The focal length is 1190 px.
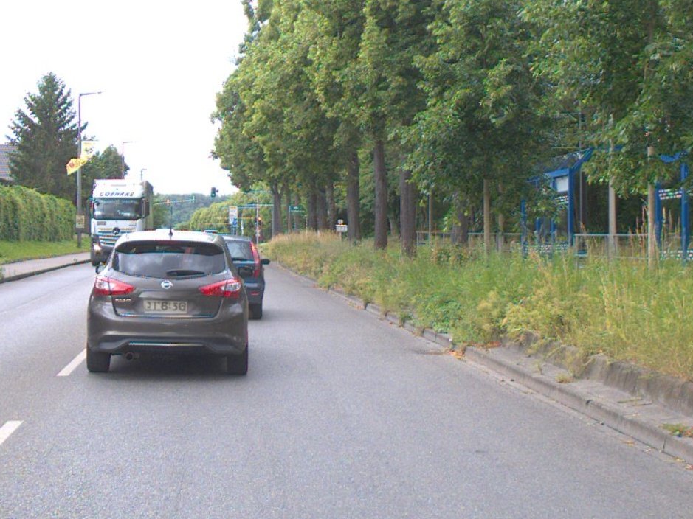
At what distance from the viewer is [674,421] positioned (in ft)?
31.2

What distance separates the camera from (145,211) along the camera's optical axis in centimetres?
5600

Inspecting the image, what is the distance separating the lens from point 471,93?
22991 millimetres

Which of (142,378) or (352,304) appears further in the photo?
(352,304)

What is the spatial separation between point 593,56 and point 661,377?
5.75 metres

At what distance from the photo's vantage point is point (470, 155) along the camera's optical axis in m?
24.1

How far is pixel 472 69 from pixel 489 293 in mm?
7996

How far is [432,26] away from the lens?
2889cm

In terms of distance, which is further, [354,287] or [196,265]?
[354,287]

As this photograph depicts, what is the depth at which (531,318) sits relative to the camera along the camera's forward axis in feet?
47.2

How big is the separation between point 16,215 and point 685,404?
59.5 m

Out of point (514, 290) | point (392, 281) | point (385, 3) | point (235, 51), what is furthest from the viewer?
point (235, 51)

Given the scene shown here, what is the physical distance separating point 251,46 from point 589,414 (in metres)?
45.4

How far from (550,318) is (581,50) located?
4316mm

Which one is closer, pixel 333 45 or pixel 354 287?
pixel 354 287

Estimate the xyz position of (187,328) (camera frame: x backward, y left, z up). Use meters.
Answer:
(-12.16, 1.63, -0.68)

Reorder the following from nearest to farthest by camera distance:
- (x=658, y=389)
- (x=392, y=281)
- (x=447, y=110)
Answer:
(x=658, y=389)
(x=447, y=110)
(x=392, y=281)

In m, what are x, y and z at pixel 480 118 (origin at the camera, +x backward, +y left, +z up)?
(-23.16, -2.55, 2.59)

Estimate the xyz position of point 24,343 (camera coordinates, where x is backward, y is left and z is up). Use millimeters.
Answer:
(-16479, 4516, -1130)

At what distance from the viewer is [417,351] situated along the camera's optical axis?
16501 mm

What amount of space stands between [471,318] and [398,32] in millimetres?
15846

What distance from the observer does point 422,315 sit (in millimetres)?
19501

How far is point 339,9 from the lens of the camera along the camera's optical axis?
31361mm
